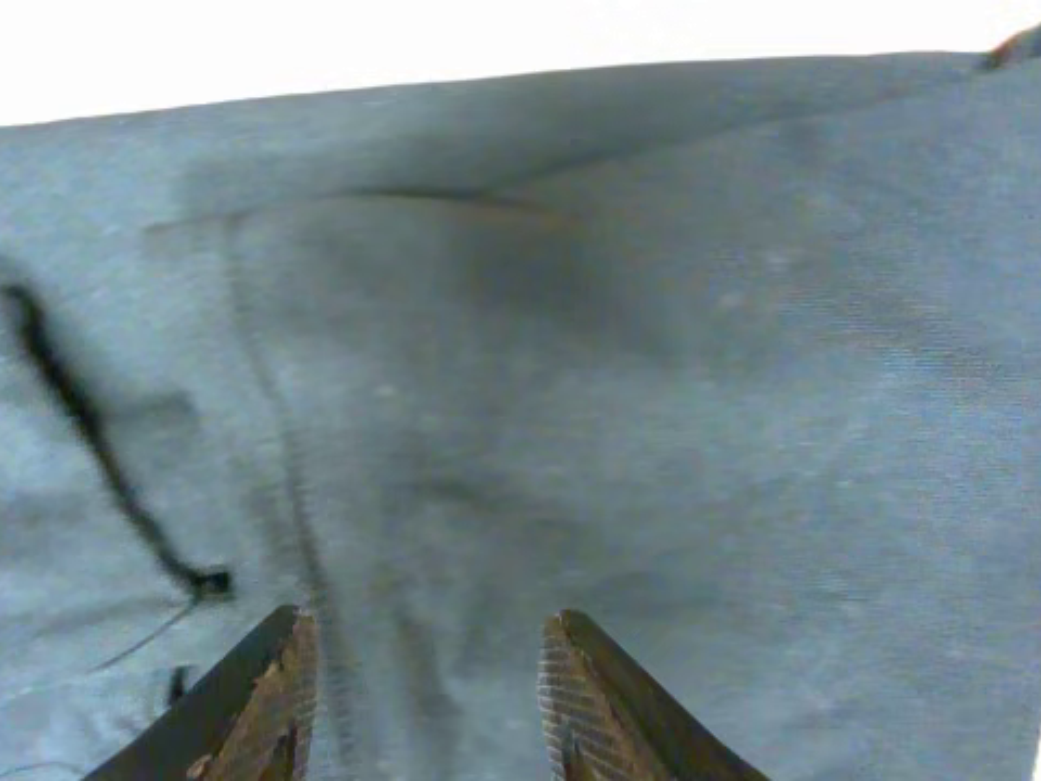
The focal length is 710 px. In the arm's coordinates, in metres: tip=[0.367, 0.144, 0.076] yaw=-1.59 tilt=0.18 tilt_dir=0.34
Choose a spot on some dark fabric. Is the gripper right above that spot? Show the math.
Dark fabric: pixel (482, 354)
Spot straight below the gripper: (447, 443)
Offset right in the image ≈ 0.008 m
Offset up in the image ≈ 0.022 m
Image right, in the arm's axes = (cos(yaw), sin(yaw)) = (cos(-1.59), sin(-1.59)) = (-0.019, -1.000)
Image up, in the arm's axes = (-sin(yaw), cos(yaw)) = (1.000, -0.019)
Move = offset right * image right + offset up * image up = 0.008 * (-0.019, -1.000) + 0.022 * (1.000, -0.019) = (0.022, -0.008) m
Goal = tip + move = (0.367, 0.144) + (0.022, -0.008) = (0.389, 0.136) m
Distance to move = sqrt(0.022^2 + (-0.008)^2) = 0.023 m
Lined up (within 0.02 m)? 0.023 >= 0.02, so no
